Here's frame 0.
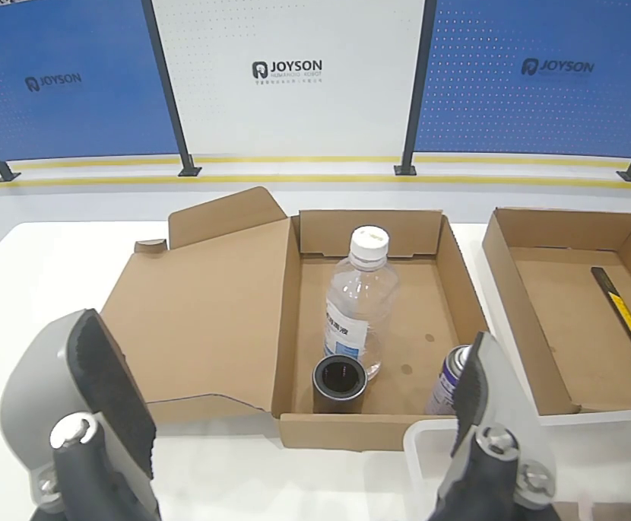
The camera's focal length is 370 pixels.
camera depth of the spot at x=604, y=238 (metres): 0.56
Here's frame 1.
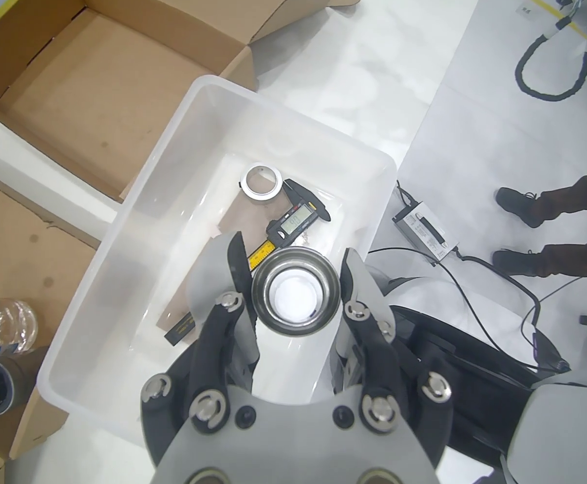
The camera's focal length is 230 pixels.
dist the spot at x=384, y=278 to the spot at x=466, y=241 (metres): 0.44
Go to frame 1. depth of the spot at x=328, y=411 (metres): 0.06
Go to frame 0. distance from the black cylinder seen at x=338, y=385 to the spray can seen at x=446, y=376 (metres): 0.10
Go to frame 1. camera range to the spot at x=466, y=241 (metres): 1.04
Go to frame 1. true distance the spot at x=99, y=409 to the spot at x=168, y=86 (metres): 0.37
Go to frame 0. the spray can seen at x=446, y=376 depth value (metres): 0.31
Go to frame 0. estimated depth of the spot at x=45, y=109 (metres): 2.40
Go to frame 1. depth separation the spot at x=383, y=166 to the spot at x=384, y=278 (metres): 0.78
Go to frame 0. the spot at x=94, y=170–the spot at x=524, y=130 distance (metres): 2.87
